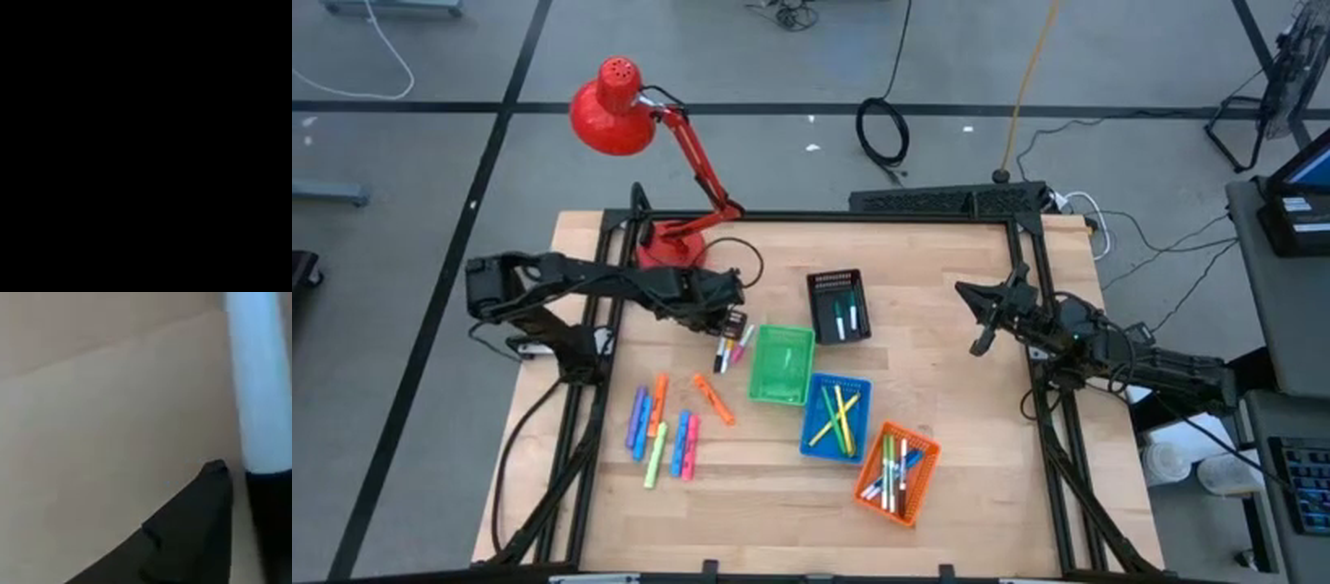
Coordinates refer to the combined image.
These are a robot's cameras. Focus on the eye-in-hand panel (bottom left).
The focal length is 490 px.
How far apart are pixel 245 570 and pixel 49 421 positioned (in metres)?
0.05

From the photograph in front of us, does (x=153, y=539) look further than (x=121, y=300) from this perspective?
No

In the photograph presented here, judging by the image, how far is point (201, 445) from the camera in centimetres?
10.6

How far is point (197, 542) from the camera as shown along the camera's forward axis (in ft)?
0.23

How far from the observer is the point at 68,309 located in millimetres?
103

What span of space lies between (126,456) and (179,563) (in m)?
0.05

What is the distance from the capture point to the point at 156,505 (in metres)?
0.11

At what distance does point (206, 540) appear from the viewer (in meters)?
0.07

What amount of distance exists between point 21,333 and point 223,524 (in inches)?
2.26

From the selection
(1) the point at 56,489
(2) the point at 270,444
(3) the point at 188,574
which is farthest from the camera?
(1) the point at 56,489

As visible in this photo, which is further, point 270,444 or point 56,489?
point 56,489

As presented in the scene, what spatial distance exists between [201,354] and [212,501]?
32mm

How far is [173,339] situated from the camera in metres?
0.10

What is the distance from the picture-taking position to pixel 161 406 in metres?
0.10

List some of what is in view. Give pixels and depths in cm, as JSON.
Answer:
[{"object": "white marker", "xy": [257, 345], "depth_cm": 9.0}]

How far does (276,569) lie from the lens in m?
0.10

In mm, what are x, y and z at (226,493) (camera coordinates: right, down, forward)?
(15, 10, 91)

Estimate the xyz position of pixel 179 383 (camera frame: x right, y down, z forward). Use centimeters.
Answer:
(0.7, -1.1, 10.3)
